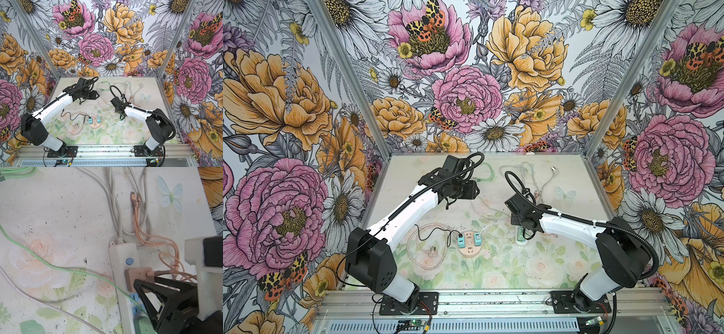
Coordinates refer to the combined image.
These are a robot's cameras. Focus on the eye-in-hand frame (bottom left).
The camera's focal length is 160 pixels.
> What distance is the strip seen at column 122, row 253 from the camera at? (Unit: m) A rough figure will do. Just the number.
0.33
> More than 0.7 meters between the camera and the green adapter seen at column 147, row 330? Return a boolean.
False
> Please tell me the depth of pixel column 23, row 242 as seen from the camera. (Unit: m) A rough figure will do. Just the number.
0.25
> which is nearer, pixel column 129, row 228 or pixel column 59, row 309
pixel column 59, row 309
